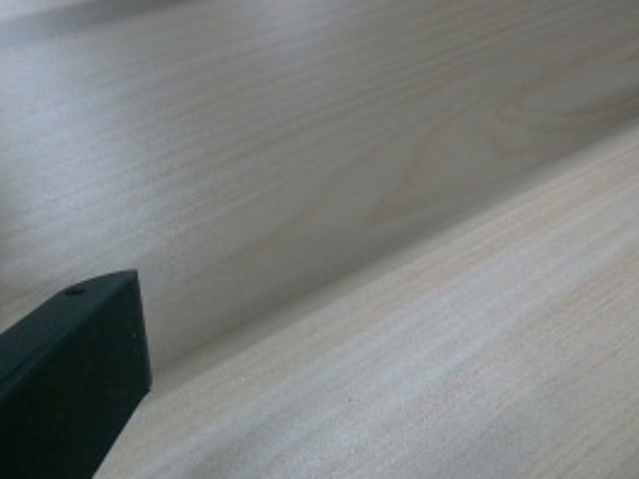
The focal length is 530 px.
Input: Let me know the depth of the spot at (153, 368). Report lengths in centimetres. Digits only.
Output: 15.2
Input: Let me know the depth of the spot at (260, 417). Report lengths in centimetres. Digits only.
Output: 14.2
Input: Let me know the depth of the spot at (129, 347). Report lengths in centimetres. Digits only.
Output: 8.8
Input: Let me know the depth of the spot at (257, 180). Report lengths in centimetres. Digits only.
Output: 20.5
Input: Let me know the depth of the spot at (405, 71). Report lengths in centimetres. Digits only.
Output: 25.9
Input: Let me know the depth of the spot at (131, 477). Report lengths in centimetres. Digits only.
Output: 13.2
